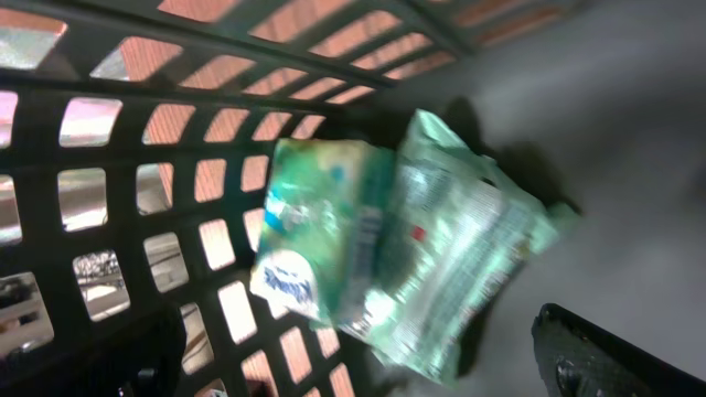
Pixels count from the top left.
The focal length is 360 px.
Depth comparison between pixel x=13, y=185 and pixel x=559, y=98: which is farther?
Pixel x=559, y=98.
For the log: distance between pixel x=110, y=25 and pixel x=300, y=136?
4.2 inches.
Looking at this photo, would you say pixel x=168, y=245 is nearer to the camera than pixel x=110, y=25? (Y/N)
N.
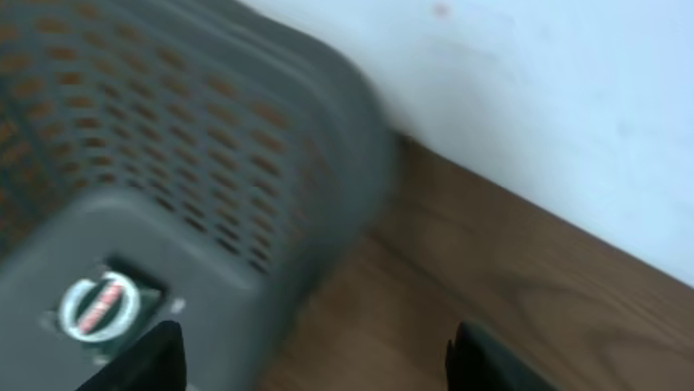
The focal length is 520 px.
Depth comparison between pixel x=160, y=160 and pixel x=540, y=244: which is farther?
Pixel x=540, y=244.
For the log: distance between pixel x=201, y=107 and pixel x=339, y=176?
4.7 inches.
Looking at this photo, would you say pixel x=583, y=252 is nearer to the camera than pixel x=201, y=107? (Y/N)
N.
